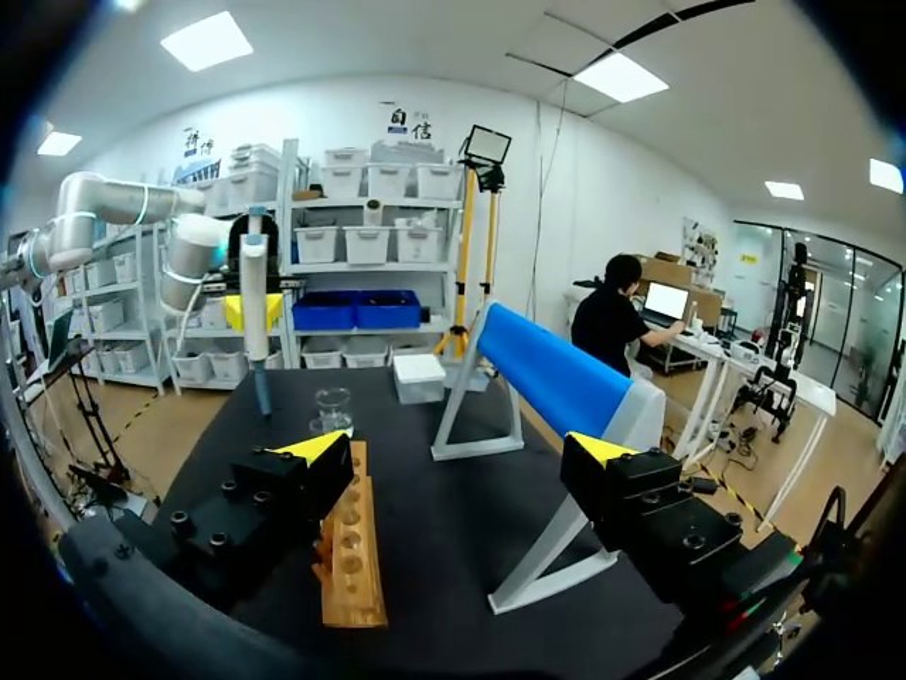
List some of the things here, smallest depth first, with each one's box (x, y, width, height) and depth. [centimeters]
- white plastic box: [392, 354, 54, 51], 63.1 cm
- white plastic box: [221, 163, 56, 47], 146.8 cm
- white plastic box: [324, 147, 44, 20], 164.2 cm
- white plastic box: [320, 166, 44, 32], 166.1 cm
- white plastic box: [294, 227, 44, 37], 167.9 cm
- white plastic box: [343, 227, 49, 38], 168.5 cm
- white plastic box: [368, 163, 43, 35], 169.3 cm
- white plastic box: [208, 351, 40, 31], 171.2 cm
- white plastic box: [416, 163, 47, 37], 173.7 cm
- laptop: [641, 282, 48, 45], 173.9 cm
- blue plastic bin: [293, 292, 64, 38], 174.4 cm
- blue plastic bin: [355, 290, 65, 40], 180.8 cm
- white plastic box: [396, 227, 47, 37], 181.2 cm
- white plastic box: [302, 336, 41, 34], 197.4 cm
- white plastic box: [343, 336, 45, 32], 210.8 cm

